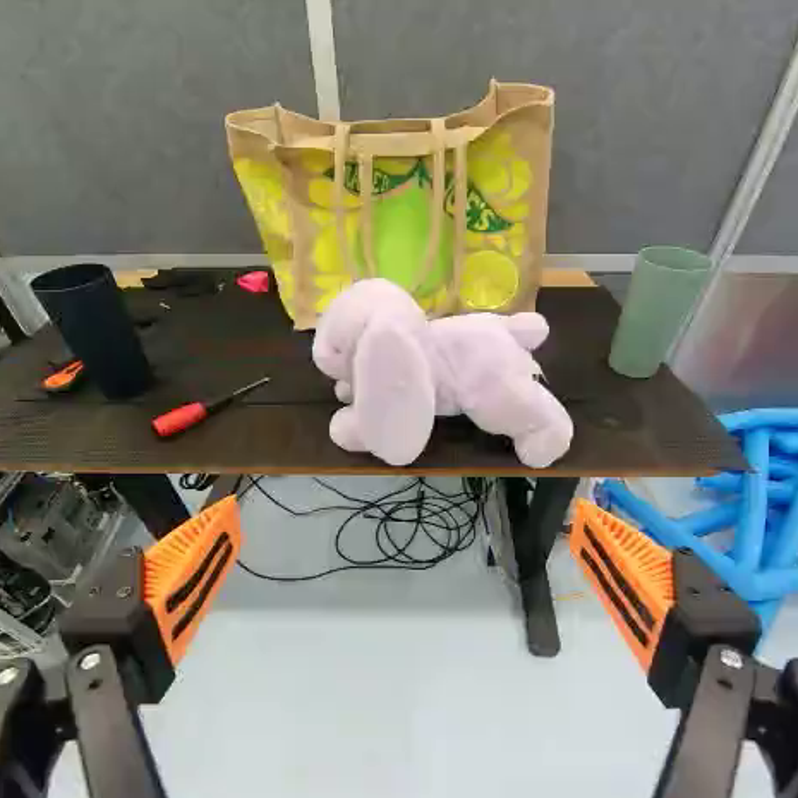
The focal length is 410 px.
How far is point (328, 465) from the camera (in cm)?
49.4
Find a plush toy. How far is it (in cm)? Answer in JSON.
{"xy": [404, 369], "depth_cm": 40.8}
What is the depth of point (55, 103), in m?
0.782
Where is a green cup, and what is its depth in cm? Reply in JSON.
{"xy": [671, 275], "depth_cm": 50.6}
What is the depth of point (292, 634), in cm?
96.9
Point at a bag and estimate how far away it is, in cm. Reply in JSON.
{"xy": [431, 206], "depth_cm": 66.3}
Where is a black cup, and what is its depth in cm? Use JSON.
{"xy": [79, 297], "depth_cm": 48.3}
